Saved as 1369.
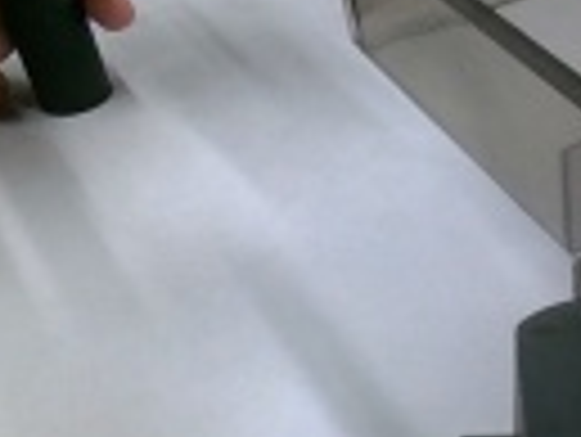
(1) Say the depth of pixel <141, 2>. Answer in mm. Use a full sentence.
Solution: The depth of pixel <141, 2> is 411 mm.
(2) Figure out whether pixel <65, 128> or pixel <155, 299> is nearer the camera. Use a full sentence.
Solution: Of pixel <155, 299> and pixel <65, 128>, the camera is closer to pixel <155, 299>.
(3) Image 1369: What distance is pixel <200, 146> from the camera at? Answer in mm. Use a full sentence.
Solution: Pixel <200, 146> lies at roughly 314 mm from the camera.
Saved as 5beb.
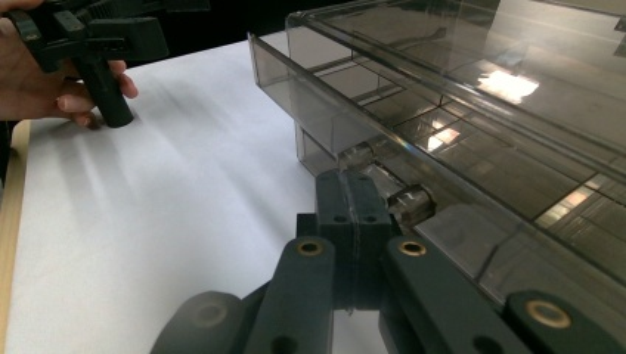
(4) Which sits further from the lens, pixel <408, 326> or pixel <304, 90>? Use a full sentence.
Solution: Of pixel <304, 90> and pixel <408, 326>, the camera is farther from pixel <304, 90>.
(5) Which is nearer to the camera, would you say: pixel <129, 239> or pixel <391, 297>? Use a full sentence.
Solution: Of pixel <129, 239> and pixel <391, 297>, nearest the camera position is pixel <391, 297>.
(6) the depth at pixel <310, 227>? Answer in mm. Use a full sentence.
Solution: The depth of pixel <310, 227> is 87 mm.
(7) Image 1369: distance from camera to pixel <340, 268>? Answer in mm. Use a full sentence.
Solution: Seen from the camera, pixel <340, 268> lies at a depth of 254 mm.
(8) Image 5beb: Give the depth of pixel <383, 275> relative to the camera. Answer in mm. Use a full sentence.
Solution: Along the camera's viewing axis, pixel <383, 275> is 74 mm out.
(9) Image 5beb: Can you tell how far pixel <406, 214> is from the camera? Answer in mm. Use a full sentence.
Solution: The picture puts pixel <406, 214> at a depth of 90 mm.
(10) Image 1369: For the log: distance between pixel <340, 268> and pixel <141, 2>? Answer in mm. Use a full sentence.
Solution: Pixel <340, 268> and pixel <141, 2> sit about 196 mm from each other.
